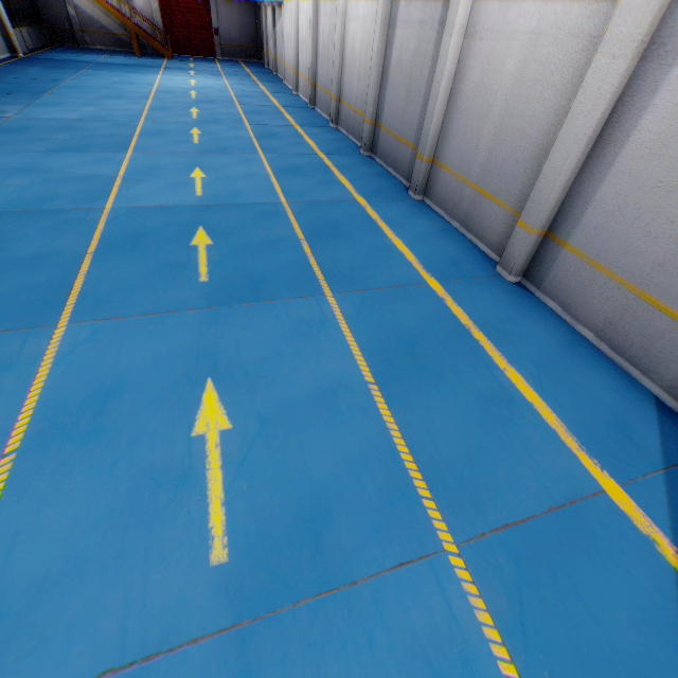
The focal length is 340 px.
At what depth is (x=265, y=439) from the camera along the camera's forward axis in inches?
148

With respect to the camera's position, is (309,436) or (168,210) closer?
(309,436)

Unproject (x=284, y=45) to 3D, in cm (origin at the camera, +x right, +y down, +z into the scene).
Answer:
(-348, -1874, 2161)

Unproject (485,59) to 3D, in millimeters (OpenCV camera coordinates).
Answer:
(2906, -5529, 6715)

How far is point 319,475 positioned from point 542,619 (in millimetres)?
2212

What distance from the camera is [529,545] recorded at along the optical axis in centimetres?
321

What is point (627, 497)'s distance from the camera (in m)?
3.64

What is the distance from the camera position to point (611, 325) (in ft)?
17.0

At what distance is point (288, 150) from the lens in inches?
462

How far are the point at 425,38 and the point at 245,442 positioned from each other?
1023 centimetres

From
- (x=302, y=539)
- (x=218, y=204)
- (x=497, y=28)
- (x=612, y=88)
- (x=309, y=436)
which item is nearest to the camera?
(x=302, y=539)

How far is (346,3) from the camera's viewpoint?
12.2 metres

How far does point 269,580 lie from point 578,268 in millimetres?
6127

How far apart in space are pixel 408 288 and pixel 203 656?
17.8ft

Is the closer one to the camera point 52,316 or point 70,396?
point 70,396

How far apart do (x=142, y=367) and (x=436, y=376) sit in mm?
3878

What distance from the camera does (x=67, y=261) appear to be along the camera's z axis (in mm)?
5863

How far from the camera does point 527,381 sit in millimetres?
4746

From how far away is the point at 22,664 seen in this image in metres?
2.35

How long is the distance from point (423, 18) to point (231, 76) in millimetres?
20083

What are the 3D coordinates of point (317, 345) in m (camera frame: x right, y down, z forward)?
(-0.31, 0.10, 4.90)

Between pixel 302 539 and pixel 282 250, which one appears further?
pixel 282 250

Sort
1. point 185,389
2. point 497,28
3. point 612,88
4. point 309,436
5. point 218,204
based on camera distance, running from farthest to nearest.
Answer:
point 218,204 > point 497,28 > point 612,88 > point 185,389 > point 309,436
